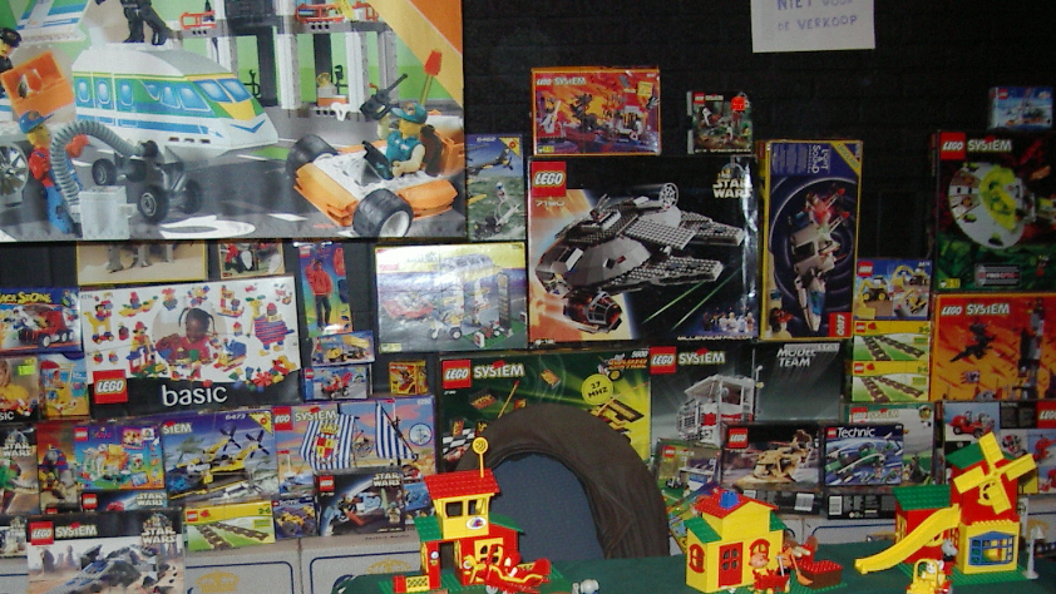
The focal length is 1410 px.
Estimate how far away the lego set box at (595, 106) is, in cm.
334.9
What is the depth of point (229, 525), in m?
3.149
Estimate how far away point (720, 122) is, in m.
3.380
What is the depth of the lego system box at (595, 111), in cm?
334.9
